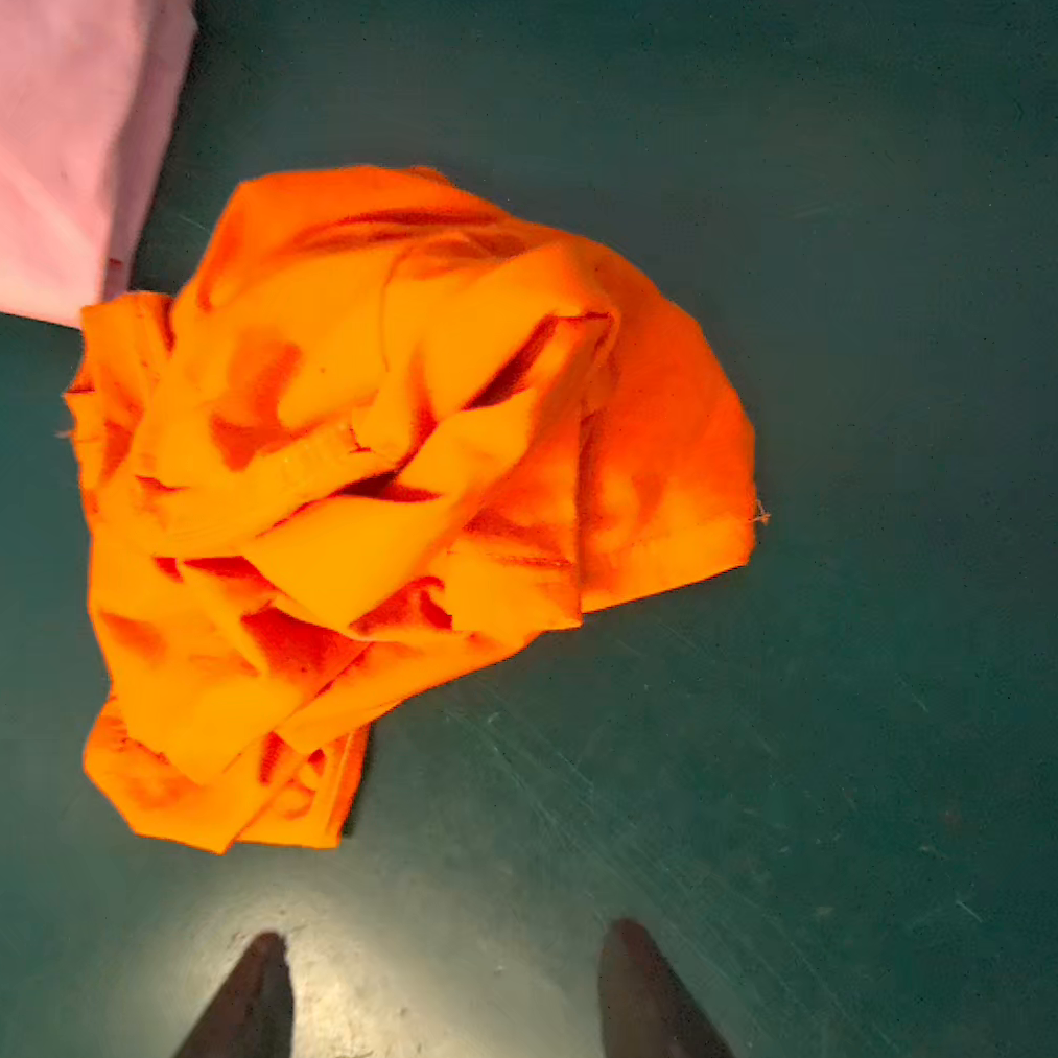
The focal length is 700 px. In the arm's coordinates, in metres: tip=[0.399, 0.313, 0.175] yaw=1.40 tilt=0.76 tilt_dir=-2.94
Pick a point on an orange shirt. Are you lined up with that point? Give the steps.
Orange shirt: pixel (417, 442)
Where the gripper would land if lowered vertically: (569, 844)
Error right in the picture ~ -0.023 m
Error up in the picture ~ 0.106 m
Picture right, in the arm's axes = (cos(yaw), sin(yaw)) = (cos(1.40), sin(1.40)) = (0.170, 0.985)
Picture up, in the arm's axes = (-sin(yaw), cos(yaw)) = (-0.985, 0.170)
Move = error right * picture right + error up * picture up = -0.023 * (0.170, 0.985) + 0.106 * (-0.985, 0.170) = (-0.108, -0.005) m
Target = tip + move = (0.399, 0.313) + (-0.108, -0.005) = (0.291, 0.308) m
Length of the move = sqrt((-0.108)**2 + (-0.005)**2) = 0.108 m
Lined up (within 0.02 m)? 0.108 >= 0.02, so no
